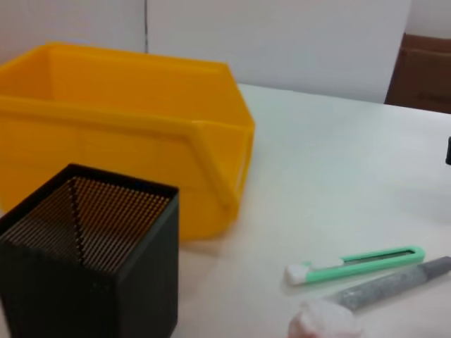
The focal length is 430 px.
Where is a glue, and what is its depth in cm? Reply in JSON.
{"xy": [395, 284], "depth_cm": 32.7}
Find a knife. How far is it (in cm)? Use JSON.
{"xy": [356, 265], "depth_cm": 34.7}
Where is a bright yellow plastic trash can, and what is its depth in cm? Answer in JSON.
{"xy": [133, 133], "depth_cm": 30.8}
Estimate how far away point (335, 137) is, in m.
0.558
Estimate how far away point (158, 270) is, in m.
0.234
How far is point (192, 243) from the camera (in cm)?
36.6
